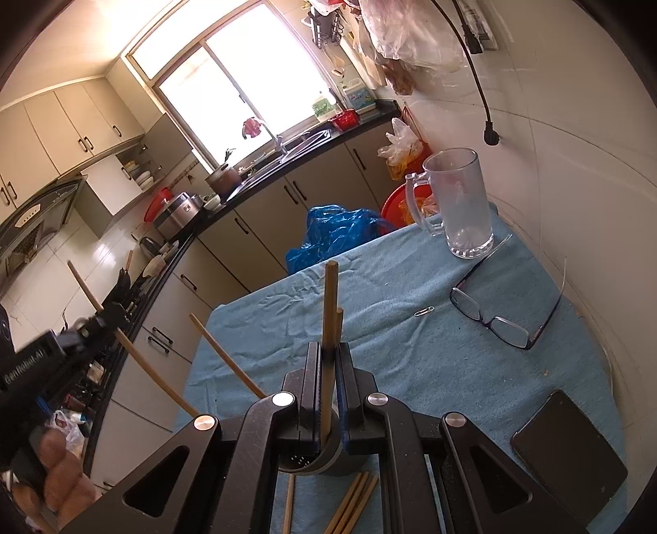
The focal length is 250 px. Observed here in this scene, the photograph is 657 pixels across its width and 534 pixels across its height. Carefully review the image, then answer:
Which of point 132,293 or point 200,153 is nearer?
point 132,293

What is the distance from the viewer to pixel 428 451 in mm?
59

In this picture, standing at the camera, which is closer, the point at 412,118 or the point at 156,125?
the point at 412,118

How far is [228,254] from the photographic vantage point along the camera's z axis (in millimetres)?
1597

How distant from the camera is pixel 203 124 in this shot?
152.7 cm

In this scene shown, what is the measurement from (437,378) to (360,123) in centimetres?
129.7

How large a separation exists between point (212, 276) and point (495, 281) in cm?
156.6

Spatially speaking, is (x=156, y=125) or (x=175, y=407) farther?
(x=156, y=125)

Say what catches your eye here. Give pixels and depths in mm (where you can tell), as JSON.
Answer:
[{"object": "eyeglasses", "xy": [497, 321]}, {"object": "holder", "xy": [325, 462], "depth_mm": 175}, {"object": "mug", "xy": [462, 203], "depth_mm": 289}]

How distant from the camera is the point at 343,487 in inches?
8.41

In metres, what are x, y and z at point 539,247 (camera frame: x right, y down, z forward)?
(0.489, -0.083, 0.413)

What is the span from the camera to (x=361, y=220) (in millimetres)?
689

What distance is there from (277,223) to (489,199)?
45.23 inches

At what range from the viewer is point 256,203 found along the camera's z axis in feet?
4.472

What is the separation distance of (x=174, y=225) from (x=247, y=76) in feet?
3.951

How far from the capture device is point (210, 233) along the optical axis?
4.879 ft

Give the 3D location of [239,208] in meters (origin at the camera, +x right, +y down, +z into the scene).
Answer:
(-0.499, -0.443, 1.380)

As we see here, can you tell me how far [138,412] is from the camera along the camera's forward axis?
2.426ft
